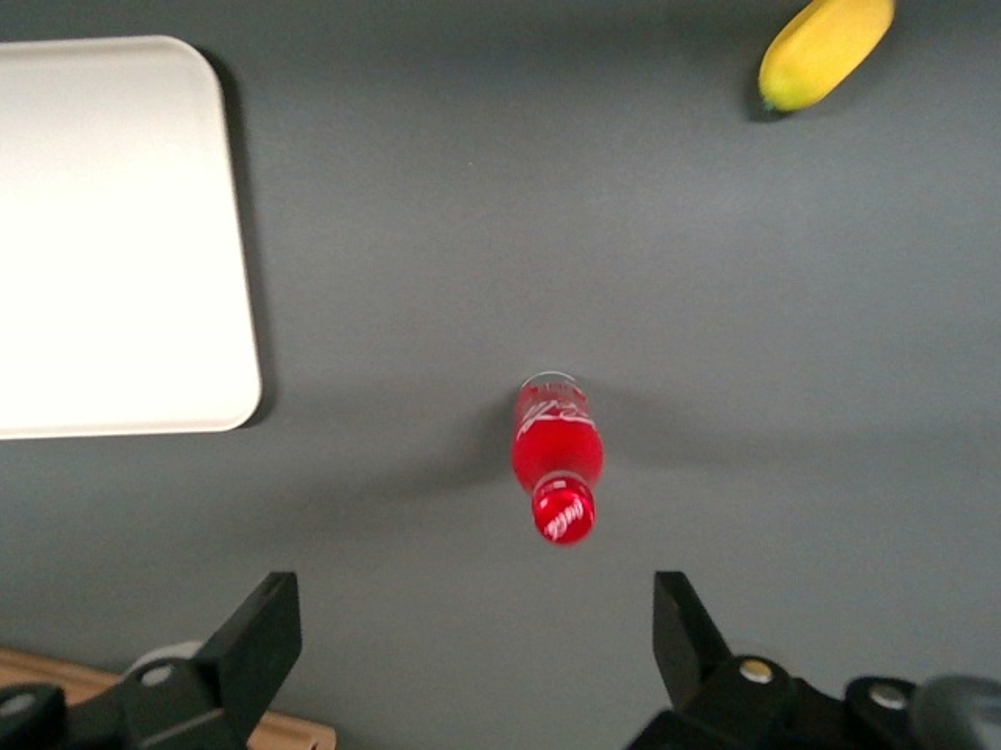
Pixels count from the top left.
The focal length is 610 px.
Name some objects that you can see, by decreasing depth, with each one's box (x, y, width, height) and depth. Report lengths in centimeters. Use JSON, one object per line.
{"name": "white tray", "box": [0, 38, 261, 401], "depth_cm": 41.5}
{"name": "yellow squash", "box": [759, 0, 136, 111], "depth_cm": 33.0}
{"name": "red soda bottle", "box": [511, 372, 93, 173], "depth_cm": 30.0}

